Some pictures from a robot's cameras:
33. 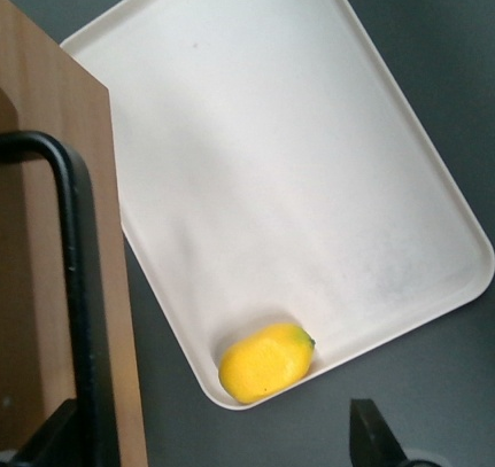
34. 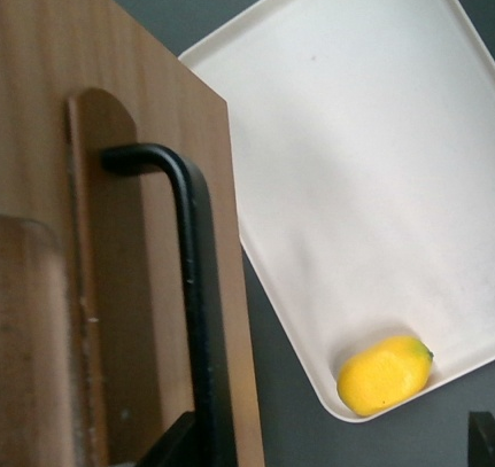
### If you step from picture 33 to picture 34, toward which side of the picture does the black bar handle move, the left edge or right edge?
right edge

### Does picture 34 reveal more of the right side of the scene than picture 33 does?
no

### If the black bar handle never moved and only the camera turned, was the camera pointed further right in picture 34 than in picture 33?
no

